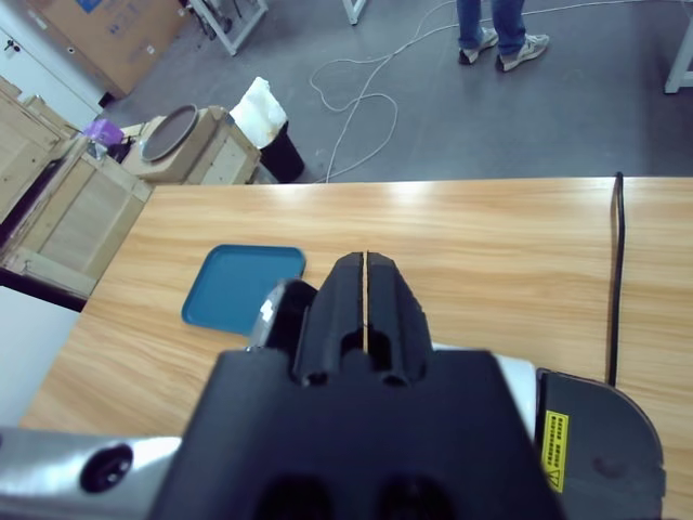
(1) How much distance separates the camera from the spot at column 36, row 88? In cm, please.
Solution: ~309.1 centimetres.
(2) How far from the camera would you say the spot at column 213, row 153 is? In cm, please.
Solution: ~127.4 centimetres.
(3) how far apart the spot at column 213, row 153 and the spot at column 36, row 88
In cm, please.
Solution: ~352.2 centimetres.
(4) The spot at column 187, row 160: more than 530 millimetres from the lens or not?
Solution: Yep.
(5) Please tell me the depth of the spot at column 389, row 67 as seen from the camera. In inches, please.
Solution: ~77.8 inches.
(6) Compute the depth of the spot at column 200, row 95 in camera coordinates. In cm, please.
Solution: ~282.4 centimetres.
